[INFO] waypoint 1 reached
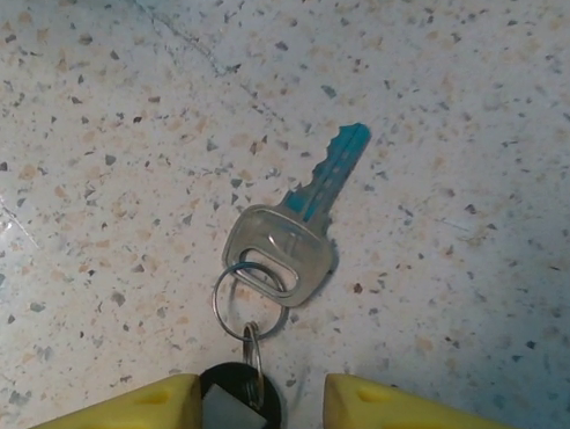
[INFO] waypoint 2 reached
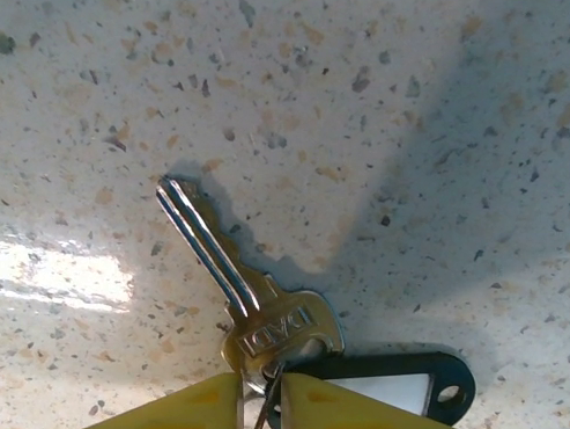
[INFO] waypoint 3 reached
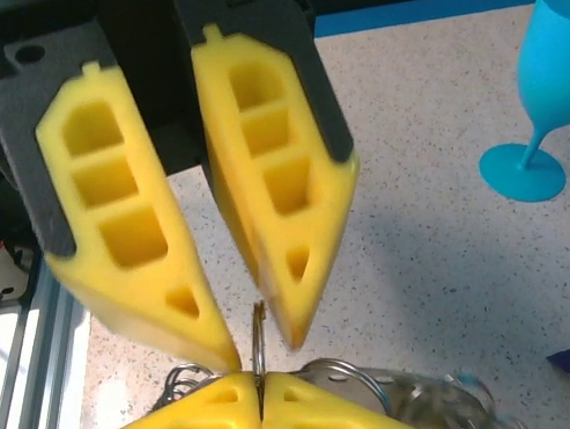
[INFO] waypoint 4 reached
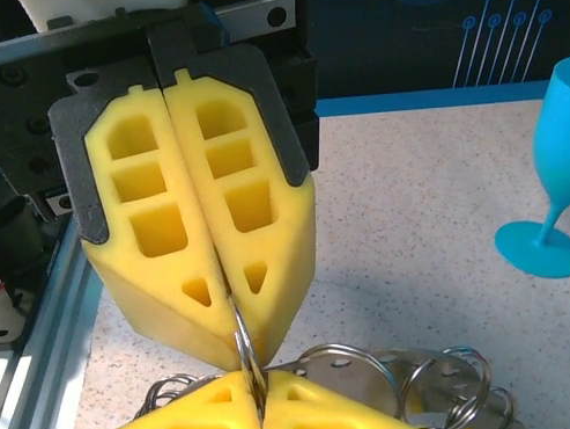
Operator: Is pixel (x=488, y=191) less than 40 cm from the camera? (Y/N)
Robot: N
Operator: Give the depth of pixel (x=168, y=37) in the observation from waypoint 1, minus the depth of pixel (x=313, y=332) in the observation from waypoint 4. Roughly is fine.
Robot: -24 cm
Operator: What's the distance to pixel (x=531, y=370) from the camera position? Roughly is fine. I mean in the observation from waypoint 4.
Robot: 34 cm
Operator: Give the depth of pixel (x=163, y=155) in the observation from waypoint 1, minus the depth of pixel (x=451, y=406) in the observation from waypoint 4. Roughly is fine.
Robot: -16 cm
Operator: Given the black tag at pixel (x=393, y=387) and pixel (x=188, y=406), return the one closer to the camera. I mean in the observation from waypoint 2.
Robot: pixel (x=188, y=406)
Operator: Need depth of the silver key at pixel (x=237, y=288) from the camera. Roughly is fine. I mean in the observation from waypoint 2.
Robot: 9 cm
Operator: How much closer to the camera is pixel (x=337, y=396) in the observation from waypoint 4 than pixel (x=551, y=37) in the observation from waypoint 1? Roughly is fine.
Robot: 7 cm
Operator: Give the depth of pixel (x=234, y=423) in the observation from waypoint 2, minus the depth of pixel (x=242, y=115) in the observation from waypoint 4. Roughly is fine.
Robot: -3 cm
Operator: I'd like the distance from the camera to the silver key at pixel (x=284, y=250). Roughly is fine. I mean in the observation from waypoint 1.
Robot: 11 cm
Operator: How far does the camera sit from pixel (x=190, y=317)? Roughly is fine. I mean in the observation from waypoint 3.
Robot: 8 cm
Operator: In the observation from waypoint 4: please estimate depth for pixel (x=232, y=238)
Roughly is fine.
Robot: 9 cm
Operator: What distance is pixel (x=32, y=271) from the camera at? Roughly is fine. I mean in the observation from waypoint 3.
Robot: 39 cm
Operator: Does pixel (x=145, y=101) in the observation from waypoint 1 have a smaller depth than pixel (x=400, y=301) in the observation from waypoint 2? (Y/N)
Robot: N
